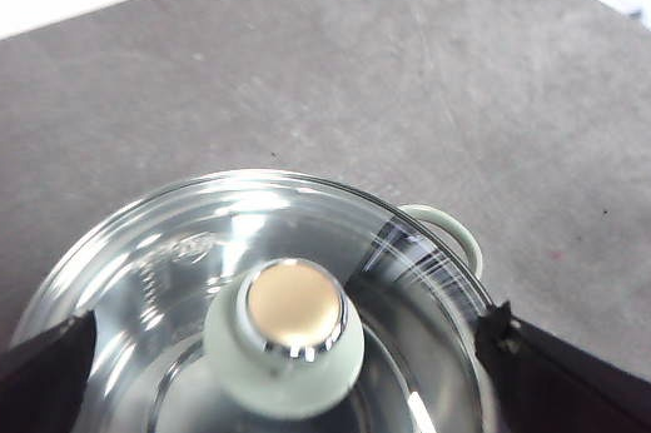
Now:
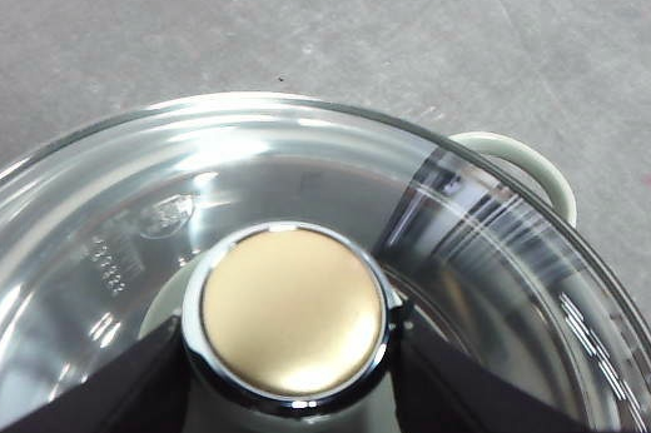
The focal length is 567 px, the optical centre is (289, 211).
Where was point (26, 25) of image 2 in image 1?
[69, 94]
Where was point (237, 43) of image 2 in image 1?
[239, 123]
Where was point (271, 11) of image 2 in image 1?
[267, 100]
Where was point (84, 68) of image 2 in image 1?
[115, 132]
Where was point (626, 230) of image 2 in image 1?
[534, 291]
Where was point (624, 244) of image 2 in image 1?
[531, 302]
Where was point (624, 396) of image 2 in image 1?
hidden
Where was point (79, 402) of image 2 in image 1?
on the gripper
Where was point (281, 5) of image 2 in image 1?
[276, 96]
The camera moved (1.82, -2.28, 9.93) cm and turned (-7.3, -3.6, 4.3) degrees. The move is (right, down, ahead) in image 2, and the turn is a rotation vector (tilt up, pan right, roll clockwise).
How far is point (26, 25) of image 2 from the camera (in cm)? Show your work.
Match in image 1: (69, 94)
Lens distortion: small
Corrected for the turn = (69, 94) rotated by (7.3, 3.6, -4.3) degrees = (92, 36)
Shift in x = 92 - 26 = 66 px
Pixels from centre = 92 - 289 = -197 px
Depth = (focal length · move right - pixels from centre · move ahead) / shift = (567 · 1.82 - (-197) · 9.93) / 66 = (1031.94 - (-1956.21)) / 66 = 2988.15 / 66 = 45.3 cm
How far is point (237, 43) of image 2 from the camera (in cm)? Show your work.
Match in image 1: (239, 123)
Lens distortion: small
Corrected for the turn = (239, 123) rotated by (7.3, 3.6, -4.3) degrees = (265, 50)
Shift in x = 265 - 237 = 28 px
Pixels from centre = 265 - 289 = -24 px
Depth = (focal length · move right - pixels from centre · move ahead) / shift = (567 · 1.82 - (-24) · 9.93) / 28 = (1031.94 - (-238.32)) / 28 = 1270.26 / 28 = 45.4 cm
